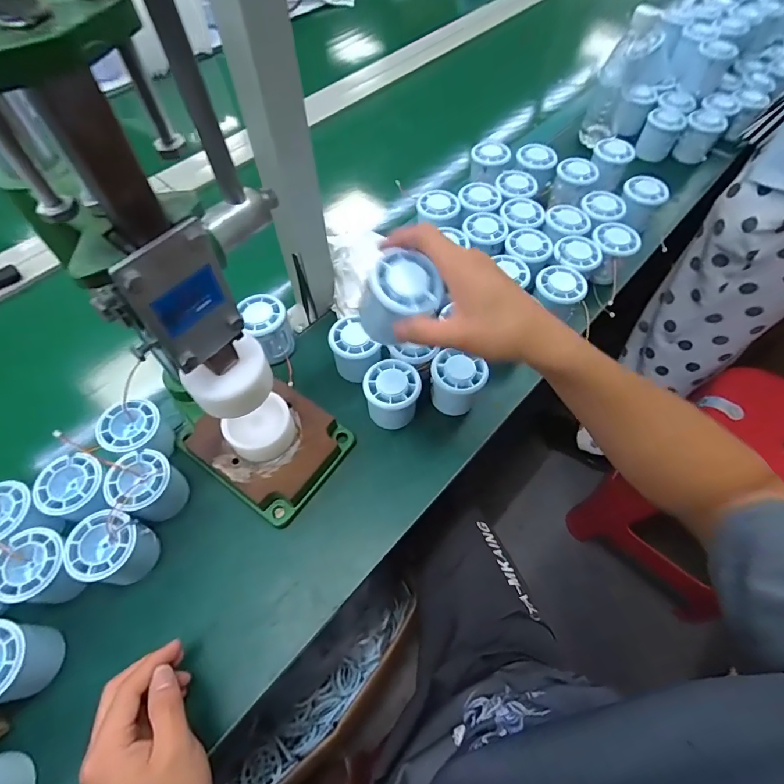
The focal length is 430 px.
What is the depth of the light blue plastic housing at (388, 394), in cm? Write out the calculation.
Edge pixels: (391, 358), (391, 430)
Physical size ~ 7.6 cm
Size in the image = 430 - 358 = 72 px
Depth = focal length * physical size / size in the image = 430 * 7.6 / 72 = 45.4 cm
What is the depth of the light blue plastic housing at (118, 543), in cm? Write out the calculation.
Edge pixels: (63, 548), (161, 548)
Physical size ~ 8.5 cm
Size in the image = 161 - 63 = 98 px
Depth = focal length * physical size / size in the image = 430 * 8.5 / 98 = 37.3 cm
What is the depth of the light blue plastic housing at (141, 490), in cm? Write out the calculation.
Edge pixels: (102, 486), (189, 486)
Physical size ~ 8.2 cm
Size in the image = 189 - 102 = 87 px
Depth = focal length * physical size / size in the image = 430 * 8.2 / 87 = 40.5 cm
